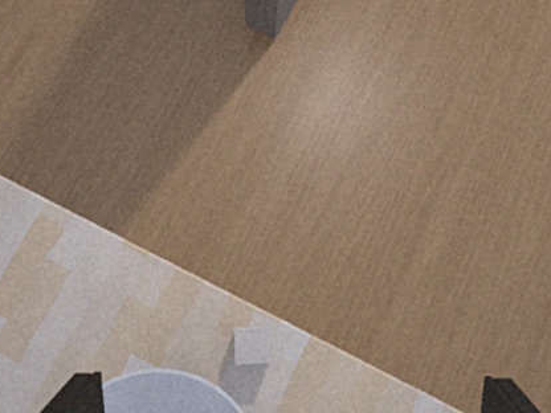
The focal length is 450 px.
| distant one of the spot at pixel (276, 106), the spot at pixel (89, 330) | The spot at pixel (276, 106). |
| the spot at pixel (89, 330) to the block at pixel (252, 344) straight line | 6 inches. |
| Euclidean distance the spot at pixel (233, 103) to the spot at pixel (403, 290) | 25 inches. |
| the spot at pixel (188, 118) distance from the spot at pixel (276, 106) | 9 inches. |
